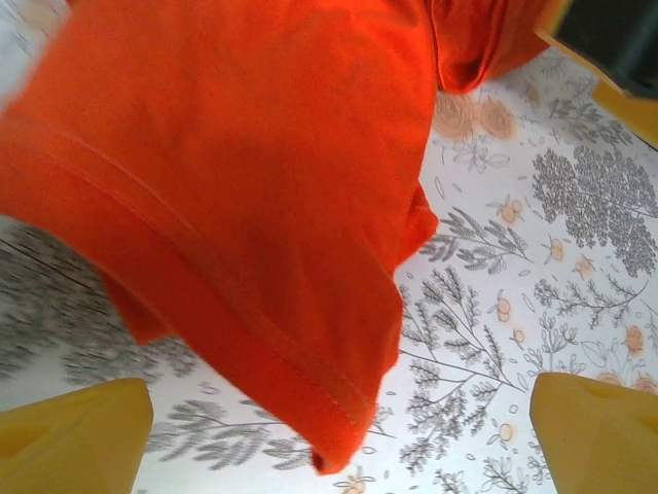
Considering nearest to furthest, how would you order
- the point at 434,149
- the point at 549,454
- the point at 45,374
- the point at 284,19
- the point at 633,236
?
the point at 549,454 → the point at 45,374 → the point at 284,19 → the point at 434,149 → the point at 633,236

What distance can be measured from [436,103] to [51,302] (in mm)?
225

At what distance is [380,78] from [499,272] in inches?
5.19

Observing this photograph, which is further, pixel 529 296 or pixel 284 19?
pixel 529 296

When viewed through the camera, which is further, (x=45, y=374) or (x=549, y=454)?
(x=45, y=374)

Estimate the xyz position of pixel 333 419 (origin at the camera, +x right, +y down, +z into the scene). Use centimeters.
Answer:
(0.0, 5.9, 13.7)

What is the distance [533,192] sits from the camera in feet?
0.889

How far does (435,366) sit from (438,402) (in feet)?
0.058

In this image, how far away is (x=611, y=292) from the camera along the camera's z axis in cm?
28.5

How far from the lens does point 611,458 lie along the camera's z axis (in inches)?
2.71

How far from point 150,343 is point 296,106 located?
119 mm

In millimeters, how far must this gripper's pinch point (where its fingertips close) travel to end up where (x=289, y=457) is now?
93

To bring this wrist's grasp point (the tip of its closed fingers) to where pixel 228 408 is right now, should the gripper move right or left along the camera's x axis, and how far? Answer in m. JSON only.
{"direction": "left", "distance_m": 0.044}

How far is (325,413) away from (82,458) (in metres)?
0.080

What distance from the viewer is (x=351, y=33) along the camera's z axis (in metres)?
0.207

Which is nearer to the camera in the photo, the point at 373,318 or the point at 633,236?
the point at 373,318

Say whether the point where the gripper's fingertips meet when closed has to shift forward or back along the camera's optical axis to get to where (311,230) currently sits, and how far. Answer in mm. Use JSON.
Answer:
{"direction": "forward", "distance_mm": 74}

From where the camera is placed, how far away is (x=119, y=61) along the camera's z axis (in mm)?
151

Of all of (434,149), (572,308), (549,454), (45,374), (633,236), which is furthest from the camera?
(633,236)

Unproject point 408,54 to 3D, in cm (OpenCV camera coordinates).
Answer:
(4.2, -10.6, 21.8)

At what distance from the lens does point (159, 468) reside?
0.146 meters

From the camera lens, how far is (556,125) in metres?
0.300

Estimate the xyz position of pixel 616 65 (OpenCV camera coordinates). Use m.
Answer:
(0.103, -0.066, 0.143)

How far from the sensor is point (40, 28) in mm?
161

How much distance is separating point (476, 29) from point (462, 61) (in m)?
0.018

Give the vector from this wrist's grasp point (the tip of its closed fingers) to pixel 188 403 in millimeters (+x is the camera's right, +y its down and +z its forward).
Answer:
(-58, 26, 61)

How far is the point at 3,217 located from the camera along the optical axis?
0.143 metres
